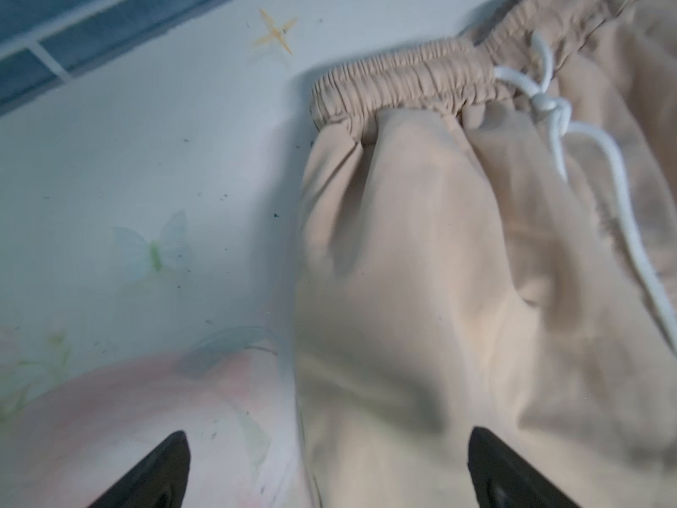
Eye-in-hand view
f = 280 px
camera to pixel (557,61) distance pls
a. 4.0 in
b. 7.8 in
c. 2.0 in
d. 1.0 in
b.
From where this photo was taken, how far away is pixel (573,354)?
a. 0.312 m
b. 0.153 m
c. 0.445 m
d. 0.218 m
b.
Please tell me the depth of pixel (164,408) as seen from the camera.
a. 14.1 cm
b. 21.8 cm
a.
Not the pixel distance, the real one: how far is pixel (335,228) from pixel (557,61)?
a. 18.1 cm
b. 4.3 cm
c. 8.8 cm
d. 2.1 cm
a.
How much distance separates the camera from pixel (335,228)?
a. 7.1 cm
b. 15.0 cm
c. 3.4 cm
b.
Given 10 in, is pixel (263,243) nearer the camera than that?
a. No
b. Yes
b.
